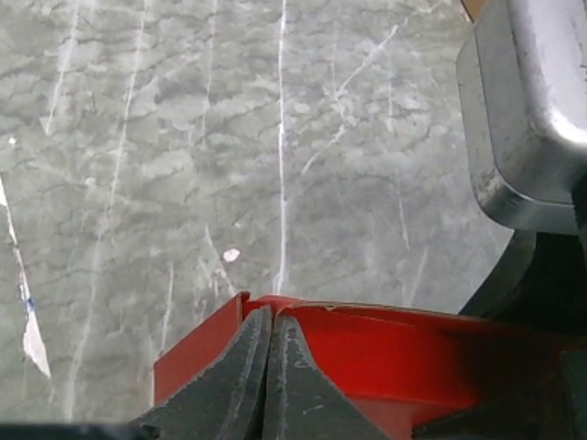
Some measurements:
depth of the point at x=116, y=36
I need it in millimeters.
270

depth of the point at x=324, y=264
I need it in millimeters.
282

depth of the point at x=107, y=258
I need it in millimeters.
227

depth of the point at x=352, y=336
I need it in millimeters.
164

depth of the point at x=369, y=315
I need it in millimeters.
166

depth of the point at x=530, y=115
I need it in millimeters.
82

